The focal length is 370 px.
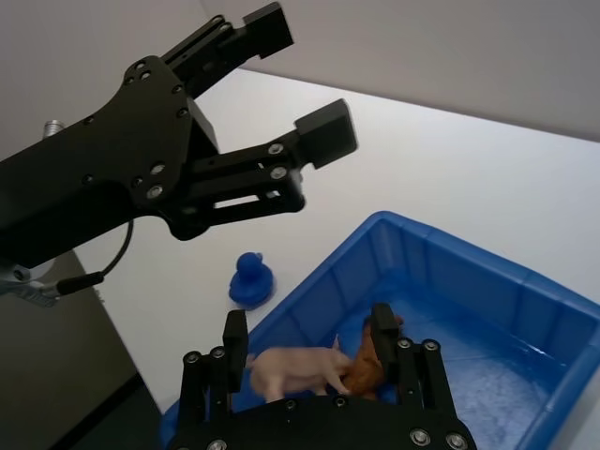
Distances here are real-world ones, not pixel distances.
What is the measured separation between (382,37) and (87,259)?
54.4cm

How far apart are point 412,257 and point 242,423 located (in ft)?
0.810

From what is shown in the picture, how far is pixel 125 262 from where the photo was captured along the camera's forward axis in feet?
1.655

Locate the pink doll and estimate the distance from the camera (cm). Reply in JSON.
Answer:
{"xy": [292, 367], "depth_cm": 26.2}

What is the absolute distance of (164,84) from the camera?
0.510 ft

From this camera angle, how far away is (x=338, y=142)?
0.416 ft

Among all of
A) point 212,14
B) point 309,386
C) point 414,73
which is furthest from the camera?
point 212,14

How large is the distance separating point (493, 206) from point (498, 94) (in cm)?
16.9

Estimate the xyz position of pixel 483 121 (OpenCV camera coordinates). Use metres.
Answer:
(0.239, -0.135, 0.474)

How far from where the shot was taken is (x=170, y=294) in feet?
1.448

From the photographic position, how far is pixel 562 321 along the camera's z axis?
9.25 inches

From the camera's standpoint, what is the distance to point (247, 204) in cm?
13.0

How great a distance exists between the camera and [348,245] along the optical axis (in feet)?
1.015

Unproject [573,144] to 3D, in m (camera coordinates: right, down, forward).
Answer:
(0.303, -0.089, 0.402)

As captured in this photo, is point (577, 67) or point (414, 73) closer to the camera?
point (577, 67)

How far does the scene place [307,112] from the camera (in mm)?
626

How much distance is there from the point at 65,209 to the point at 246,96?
641mm

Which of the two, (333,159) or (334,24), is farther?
(334,24)

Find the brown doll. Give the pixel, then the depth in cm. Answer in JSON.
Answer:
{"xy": [367, 362], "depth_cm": 28.6}
